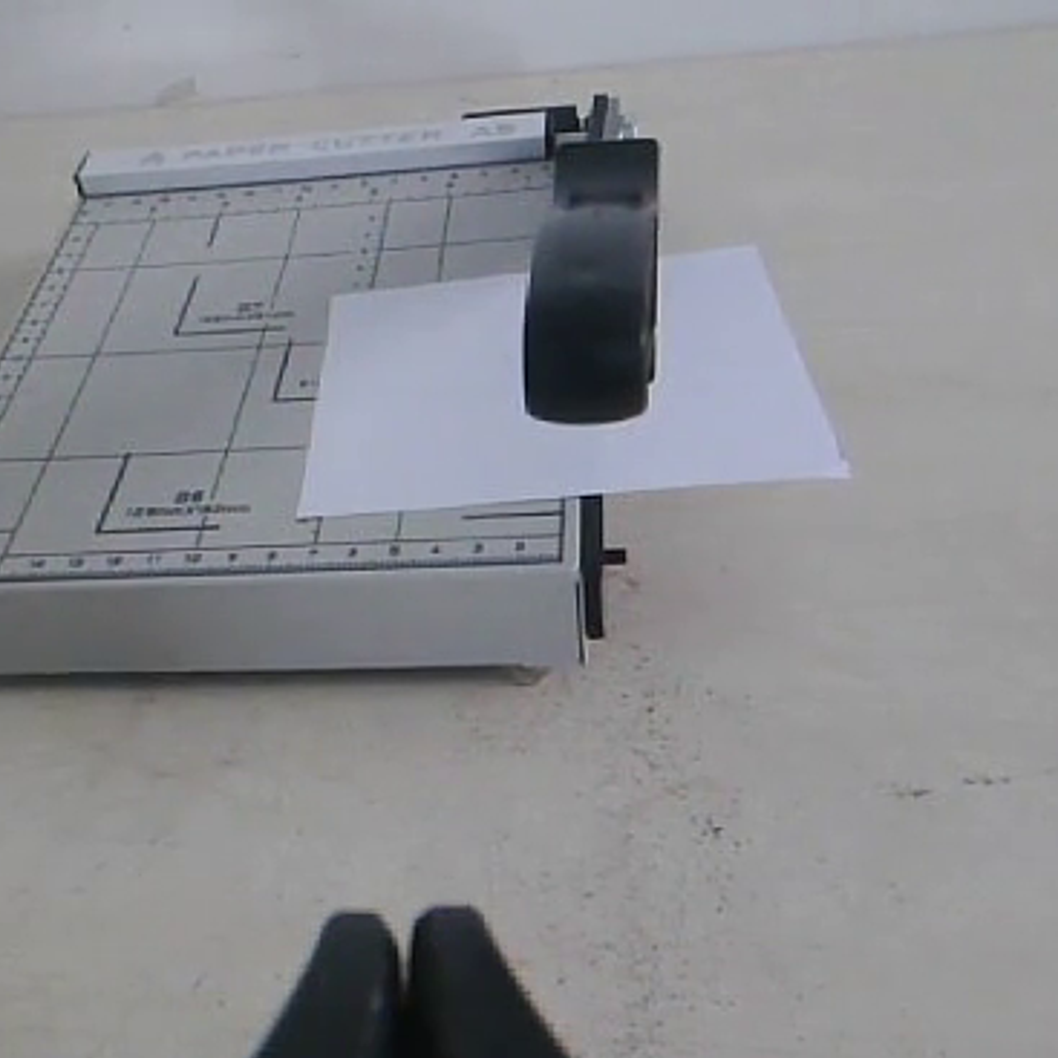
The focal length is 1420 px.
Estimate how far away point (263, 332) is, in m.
0.419
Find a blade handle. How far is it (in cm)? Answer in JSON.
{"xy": [592, 275], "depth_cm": 20.0}
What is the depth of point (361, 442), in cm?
37.2
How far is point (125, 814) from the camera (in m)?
0.341
